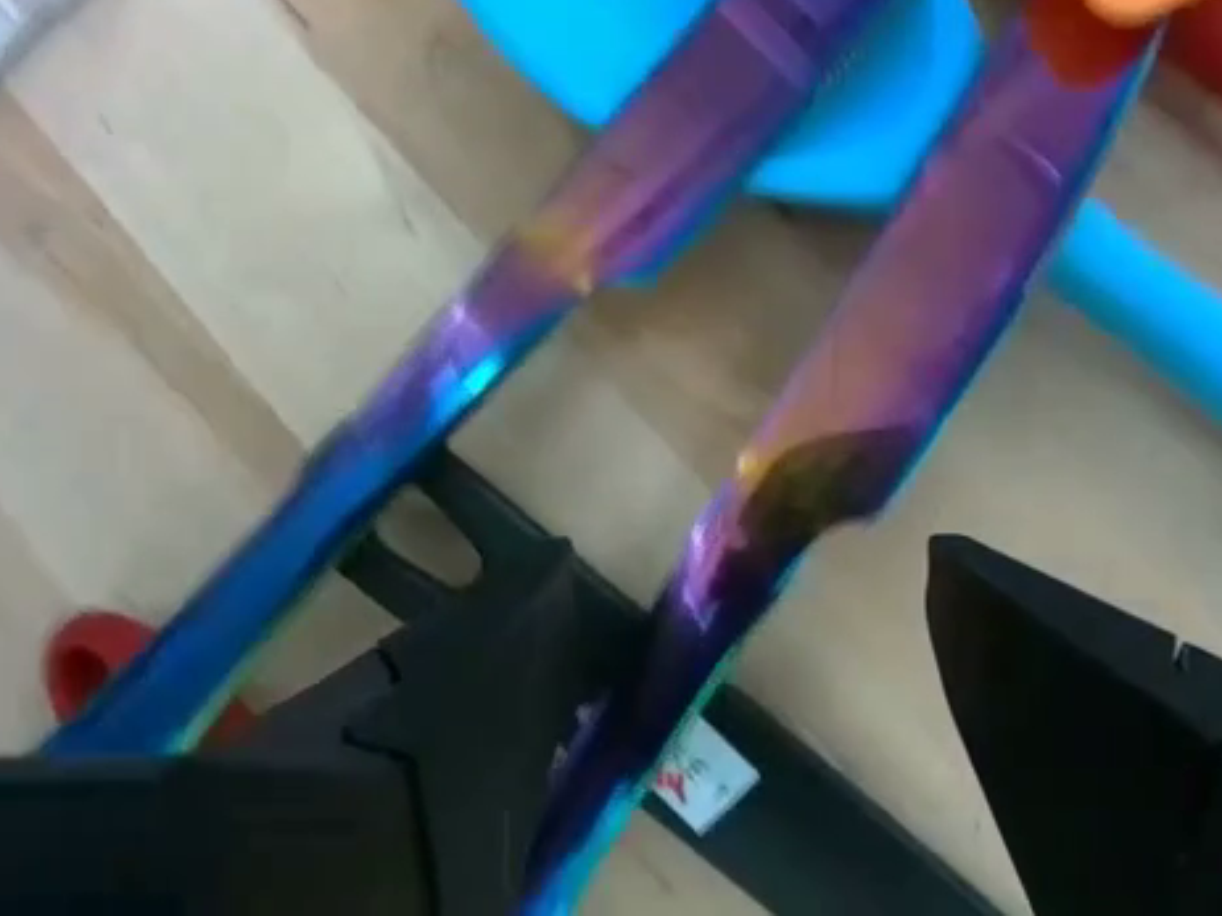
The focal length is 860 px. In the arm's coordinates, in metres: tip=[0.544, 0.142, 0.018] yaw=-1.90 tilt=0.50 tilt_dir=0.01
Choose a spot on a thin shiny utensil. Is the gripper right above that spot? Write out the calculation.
Thin shiny utensil: pixel (727, 93)
Spot straight below the gripper: (772, 589)
Error right in the image ≈ -0.005 m
Error up in the image ≈ 0.065 m
Image right, in the arm's axes = (cos(yaw), sin(yaw)) = (cos(-1.90), sin(-1.90)) = (-0.323, -0.946)
Image up, in the arm's axes = (-sin(yaw), cos(yaw)) = (0.946, -0.323)
Move = error right × image right + error up × image up = -0.005 × (-0.323, -0.946) + 0.065 × (0.946, -0.323) = (0.063, -0.016) m
Target = tip + move = (0.544, 0.142) + (0.063, -0.016) = (0.607, 0.126) m
Distance to move = √(0.063² + (-0.016)²) = 0.065 m
Lined up (within 0.02 m)? 0.065 ≥ 0.02, so no
